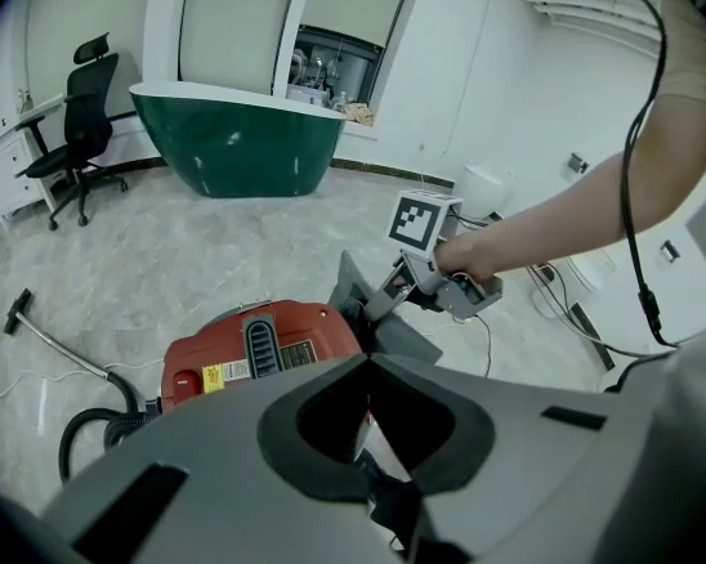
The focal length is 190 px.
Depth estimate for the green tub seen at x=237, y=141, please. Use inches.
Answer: roughly 28.9 in
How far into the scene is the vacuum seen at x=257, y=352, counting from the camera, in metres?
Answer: roughly 0.183 m
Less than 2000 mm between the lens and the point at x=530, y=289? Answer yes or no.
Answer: yes
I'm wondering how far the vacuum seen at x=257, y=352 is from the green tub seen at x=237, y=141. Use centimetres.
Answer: roughly 103.9 cm
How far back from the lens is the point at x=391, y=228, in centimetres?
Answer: roughly 22.5 cm
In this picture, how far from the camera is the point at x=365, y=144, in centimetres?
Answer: roughly 152.2 cm
